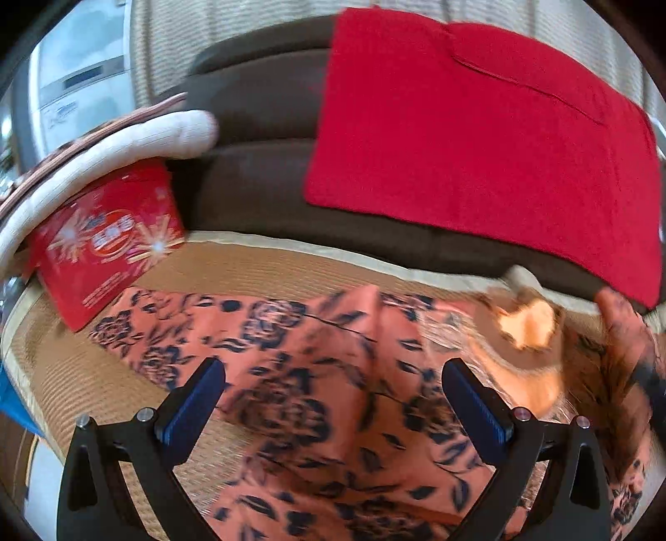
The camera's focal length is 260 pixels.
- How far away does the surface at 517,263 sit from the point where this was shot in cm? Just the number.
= 36.0
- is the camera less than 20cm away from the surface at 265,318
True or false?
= false
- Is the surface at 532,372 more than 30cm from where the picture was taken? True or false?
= false
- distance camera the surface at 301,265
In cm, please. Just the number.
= 36.0
